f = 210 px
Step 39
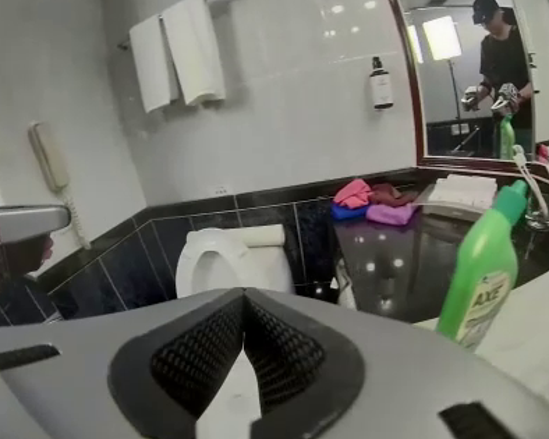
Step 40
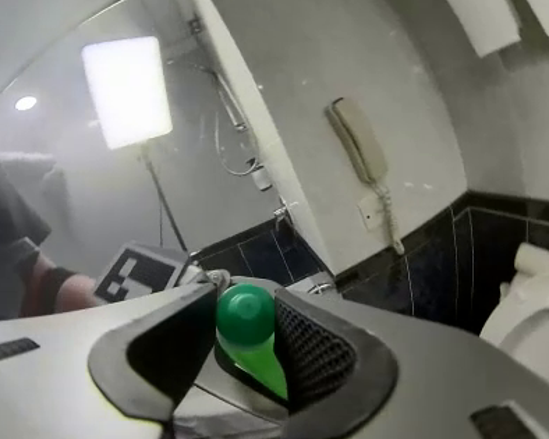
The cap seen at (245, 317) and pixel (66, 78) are 62.3 inches apart.
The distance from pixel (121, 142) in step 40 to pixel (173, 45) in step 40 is 24.5 inches.
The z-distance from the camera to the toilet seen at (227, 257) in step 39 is 25.9 inches.
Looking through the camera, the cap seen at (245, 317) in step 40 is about 3.7 inches away.
